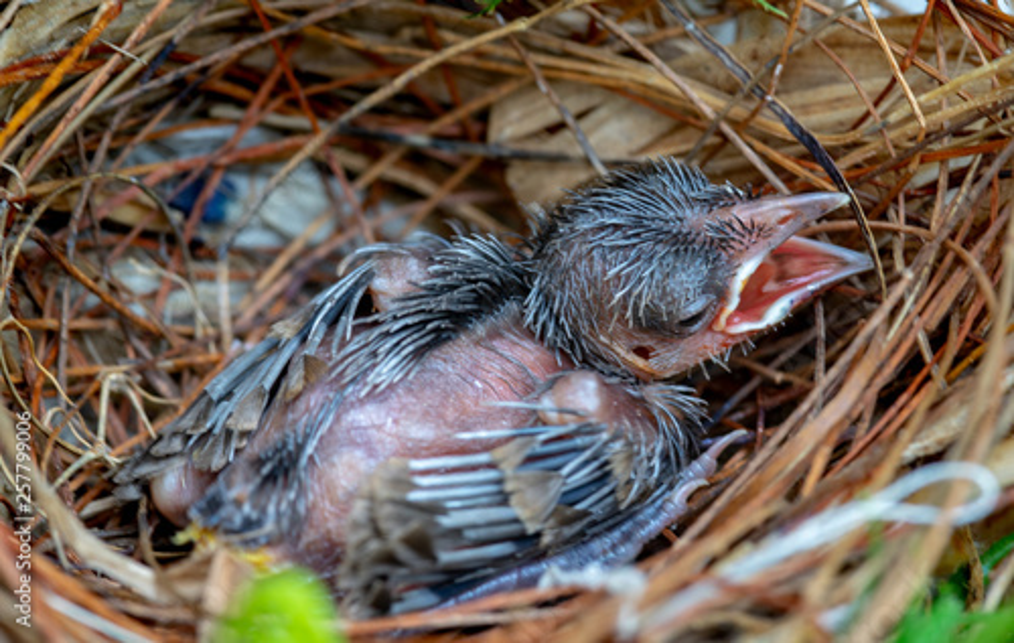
1. For a two-finger grasp, how wide is the newborn bird chick?
37 mm
2. What's the end-to-end length of the newborn bird chick?
76 mm
3. Find the real distance, not the image one, between the white plastic string at (832, 532) and the newborn bird chick at (493, 392).
41 mm
4. The newborn bird chick — depth?
134 mm
